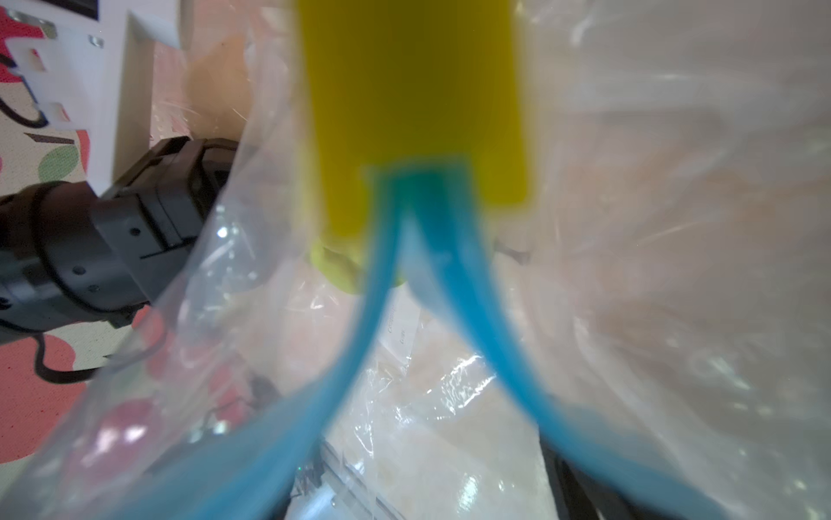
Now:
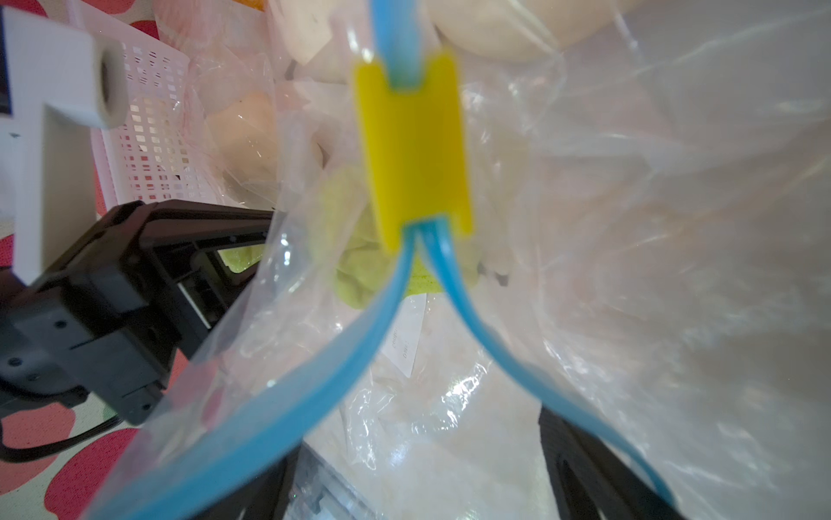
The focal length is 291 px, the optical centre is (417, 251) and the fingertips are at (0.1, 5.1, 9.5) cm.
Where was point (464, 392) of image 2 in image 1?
[464, 384]
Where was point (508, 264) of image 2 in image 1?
[527, 241]
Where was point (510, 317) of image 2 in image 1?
[528, 303]
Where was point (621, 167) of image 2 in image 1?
[678, 122]
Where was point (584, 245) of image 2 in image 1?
[620, 225]
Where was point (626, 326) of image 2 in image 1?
[666, 327]
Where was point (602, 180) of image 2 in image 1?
[650, 141]
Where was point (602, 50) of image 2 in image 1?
out of view
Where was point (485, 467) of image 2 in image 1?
[486, 462]
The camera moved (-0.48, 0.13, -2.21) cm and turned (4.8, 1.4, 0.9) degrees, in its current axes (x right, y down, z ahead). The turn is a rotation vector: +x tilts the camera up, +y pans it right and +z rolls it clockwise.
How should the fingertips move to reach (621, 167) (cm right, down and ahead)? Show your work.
Match in image 1: (678, 122)
Lens distortion: small
With the camera's turn undone = (678, 122) rotated by (-4.8, -1.4, -0.9) degrees = (656, 149)
Shift in x = 656 - 621 = 35 px
Pixels from centre = 656 - 417 = 239 px
Depth = (focal length · move right - pixels from centre · move ahead) / shift = (291 · (-0.48) - 239 · (-2.21)) / 35 = (-139.68 - (-528.19)) / 35 = 388.51 / 35 = 11.1 cm
Right of the camera ≈ 7.8 cm
Down from the camera ≈ -3.0 cm
From the fingertips = (right, down, depth) - fingertips = (7.8, -3.0, 11.1) - (0.1, 5.1, 9.5) = (7.7, -8.1, 1.6) cm
Between the fingers? no
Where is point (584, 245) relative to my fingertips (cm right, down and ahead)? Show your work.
Match in image 1: (620, 225)
Lens distortion: small
With the camera's turn undone = (620, 225) rotated by (-4.8, -1.4, -0.9) degrees = (609, 247)
Shift in x = 609 - 584 = 25 px
Pixels from centre = 609 - 417 = 192 px
Depth = (focal length · move right - pixels from centre · move ahead) / shift = (291 · (-0.48) - 192 · (-2.21)) / 25 = (-139.68 - (-424.32)) / 25 = 284.64 / 25 = 11.4 cm
Right of the camera = (x - centre x) · depth / focal length = (584 - 417) · 11.4 / 291 = 6.5 cm
Down from the camera = (y - centre y) · depth / focal length = (245 - 251) · 11.4 / 291 = -0.2 cm
From the fingertips = (right, down, depth) - fingertips = (6.5, -0.2, 11.4) - (0.1, 5.1, 9.5) = (6.4, -5.3, 1.9) cm
Between the fingers? no
